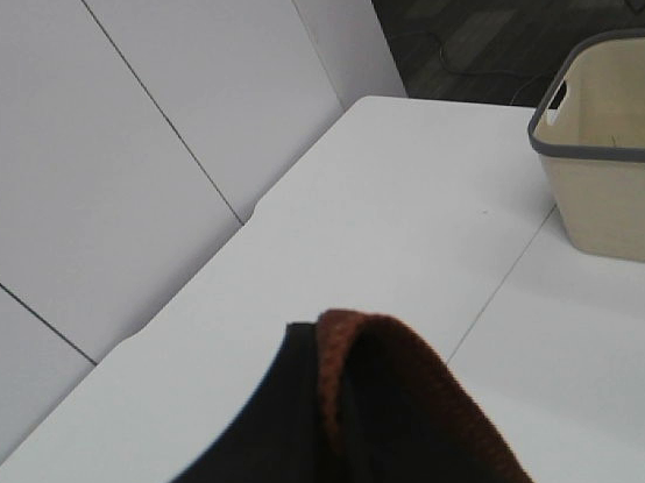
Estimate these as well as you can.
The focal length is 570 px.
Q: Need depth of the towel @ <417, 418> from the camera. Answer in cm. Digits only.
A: 8.2
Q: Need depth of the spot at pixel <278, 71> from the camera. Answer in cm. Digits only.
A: 122.9
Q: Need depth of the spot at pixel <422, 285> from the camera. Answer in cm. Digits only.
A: 89.5
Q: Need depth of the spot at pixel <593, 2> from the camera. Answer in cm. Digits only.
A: 290.5
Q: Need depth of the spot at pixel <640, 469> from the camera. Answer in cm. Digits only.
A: 60.4
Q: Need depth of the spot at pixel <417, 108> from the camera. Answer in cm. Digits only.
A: 124.9
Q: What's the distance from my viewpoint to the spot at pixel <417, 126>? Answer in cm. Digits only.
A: 120.3
